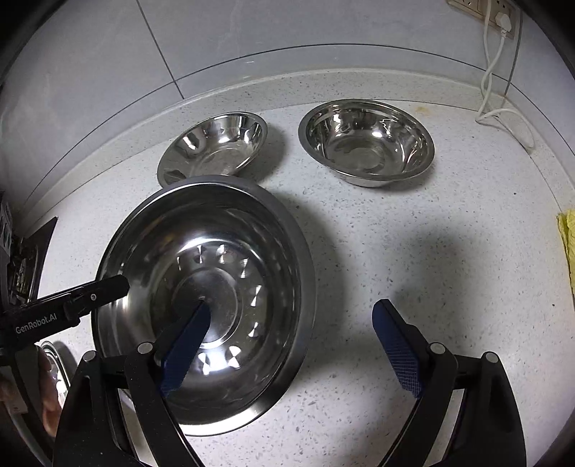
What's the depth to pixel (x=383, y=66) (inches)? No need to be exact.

8

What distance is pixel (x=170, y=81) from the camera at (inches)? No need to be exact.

8

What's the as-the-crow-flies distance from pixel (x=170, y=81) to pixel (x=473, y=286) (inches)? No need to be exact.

17

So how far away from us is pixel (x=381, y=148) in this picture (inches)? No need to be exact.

8

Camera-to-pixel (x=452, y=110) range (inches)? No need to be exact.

9

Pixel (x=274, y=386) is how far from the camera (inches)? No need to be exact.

3

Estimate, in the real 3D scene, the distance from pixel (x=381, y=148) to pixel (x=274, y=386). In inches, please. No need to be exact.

9

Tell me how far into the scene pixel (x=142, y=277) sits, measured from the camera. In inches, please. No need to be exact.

6

